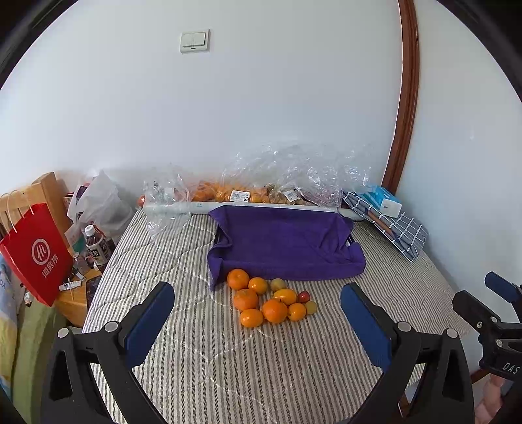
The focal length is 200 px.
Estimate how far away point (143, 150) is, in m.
0.56
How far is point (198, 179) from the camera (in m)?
0.64
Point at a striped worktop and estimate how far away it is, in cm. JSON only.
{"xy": [261, 365], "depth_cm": 24.5}
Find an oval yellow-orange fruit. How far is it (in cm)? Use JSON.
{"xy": [285, 296], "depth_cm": 32.6}
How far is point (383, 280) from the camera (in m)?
0.39
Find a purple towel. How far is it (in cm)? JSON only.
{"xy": [287, 245], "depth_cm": 46.8}
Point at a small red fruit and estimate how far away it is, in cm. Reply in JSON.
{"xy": [304, 296], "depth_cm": 33.6}
